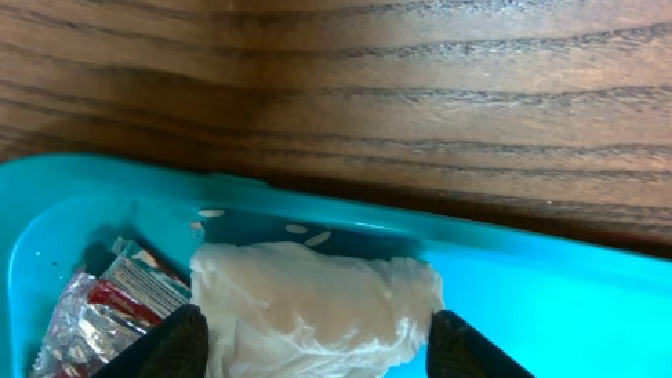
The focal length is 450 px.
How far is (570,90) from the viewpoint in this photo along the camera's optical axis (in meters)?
0.099

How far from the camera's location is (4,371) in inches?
5.04

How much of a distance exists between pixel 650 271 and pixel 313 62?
0.086 meters

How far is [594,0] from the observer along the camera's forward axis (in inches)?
3.60

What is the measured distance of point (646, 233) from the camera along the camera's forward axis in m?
0.114

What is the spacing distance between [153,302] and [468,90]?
89 millimetres

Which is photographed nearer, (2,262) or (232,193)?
(232,193)

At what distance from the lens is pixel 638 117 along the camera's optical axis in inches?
4.00

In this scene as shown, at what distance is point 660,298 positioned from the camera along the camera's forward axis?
11.8 cm

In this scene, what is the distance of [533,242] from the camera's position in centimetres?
9.7

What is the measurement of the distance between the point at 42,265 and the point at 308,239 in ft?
0.234

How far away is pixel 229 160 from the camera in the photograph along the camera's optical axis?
10.7 centimetres

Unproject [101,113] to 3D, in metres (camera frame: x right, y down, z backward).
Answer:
(-0.055, -0.018, -0.102)

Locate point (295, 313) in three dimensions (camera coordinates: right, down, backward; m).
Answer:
(-0.008, 0.026, -0.094)

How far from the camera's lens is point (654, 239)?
11.4cm

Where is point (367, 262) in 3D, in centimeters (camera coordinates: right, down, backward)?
(0.7, 1.7, -10.6)

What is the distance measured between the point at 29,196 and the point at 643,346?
161mm

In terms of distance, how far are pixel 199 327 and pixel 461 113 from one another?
0.072 m

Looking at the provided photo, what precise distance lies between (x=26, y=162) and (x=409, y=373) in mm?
110

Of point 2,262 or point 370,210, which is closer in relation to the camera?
point 370,210
